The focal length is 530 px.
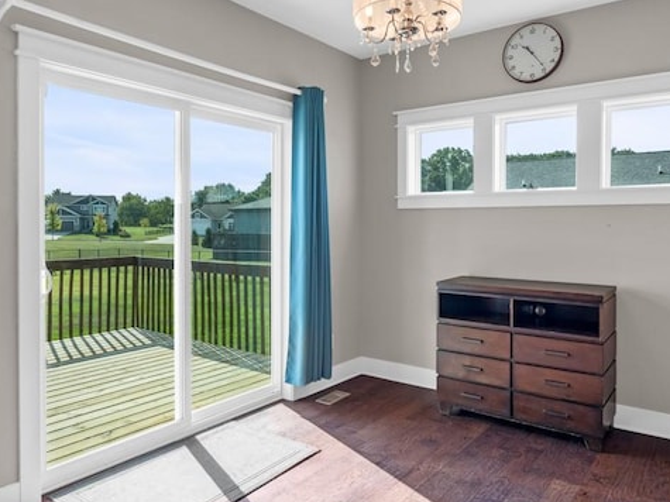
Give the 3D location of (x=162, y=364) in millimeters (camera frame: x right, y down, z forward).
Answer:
(-1000, 657, 3100)

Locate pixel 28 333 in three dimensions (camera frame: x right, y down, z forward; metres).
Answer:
(-1.37, 0.37, 2.37)

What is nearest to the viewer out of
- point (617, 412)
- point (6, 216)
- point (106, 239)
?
point (6, 216)

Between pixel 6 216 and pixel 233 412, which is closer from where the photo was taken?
pixel 6 216

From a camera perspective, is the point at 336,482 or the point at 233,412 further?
the point at 233,412

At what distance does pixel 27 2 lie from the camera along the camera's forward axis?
2226 mm

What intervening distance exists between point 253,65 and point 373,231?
1.70 metres

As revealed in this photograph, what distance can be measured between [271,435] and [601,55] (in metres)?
3.11

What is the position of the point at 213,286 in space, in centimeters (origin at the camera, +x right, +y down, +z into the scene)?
(-77, 23, 337)

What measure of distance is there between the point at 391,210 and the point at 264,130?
4.16 feet

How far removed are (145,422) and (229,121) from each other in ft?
6.13

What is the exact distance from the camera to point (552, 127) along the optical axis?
3.62 metres

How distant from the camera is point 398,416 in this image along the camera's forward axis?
3561mm

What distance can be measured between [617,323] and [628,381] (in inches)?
14.1

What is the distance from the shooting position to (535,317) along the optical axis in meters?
3.40

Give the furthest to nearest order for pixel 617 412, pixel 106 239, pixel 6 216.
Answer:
1. pixel 617 412
2. pixel 106 239
3. pixel 6 216

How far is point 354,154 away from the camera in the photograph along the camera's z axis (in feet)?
14.4

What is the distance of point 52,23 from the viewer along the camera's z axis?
2370 millimetres

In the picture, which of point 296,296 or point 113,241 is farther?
point 296,296

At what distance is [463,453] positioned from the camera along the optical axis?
9.89 ft

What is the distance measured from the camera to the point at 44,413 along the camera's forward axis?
98.4 inches

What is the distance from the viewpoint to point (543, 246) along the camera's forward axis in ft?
11.9

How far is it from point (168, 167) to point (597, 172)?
266cm
